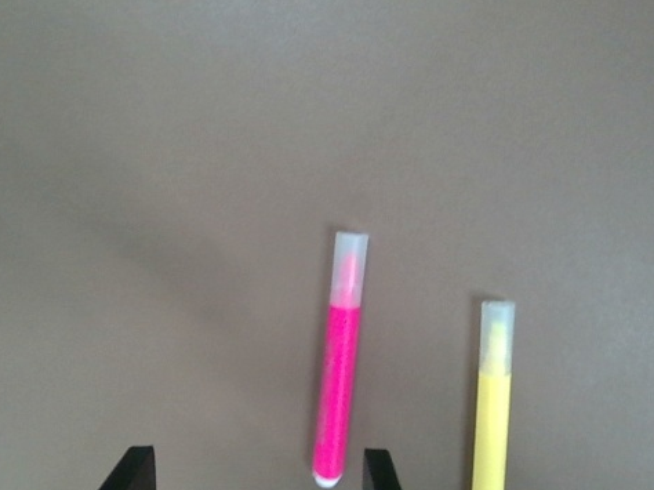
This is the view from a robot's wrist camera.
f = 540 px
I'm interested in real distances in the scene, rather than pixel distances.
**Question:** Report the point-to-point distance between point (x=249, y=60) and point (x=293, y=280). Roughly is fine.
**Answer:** A straight line from point (x=249, y=60) to point (x=293, y=280) would be 11 cm long.

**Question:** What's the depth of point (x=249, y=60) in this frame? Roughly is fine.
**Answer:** The z-distance from the camera to point (x=249, y=60) is 25 cm.

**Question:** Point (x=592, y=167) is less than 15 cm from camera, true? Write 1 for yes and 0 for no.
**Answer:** 0

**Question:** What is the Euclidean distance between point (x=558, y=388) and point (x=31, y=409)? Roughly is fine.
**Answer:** The direct distance between point (x=558, y=388) and point (x=31, y=409) works out to 28 cm.

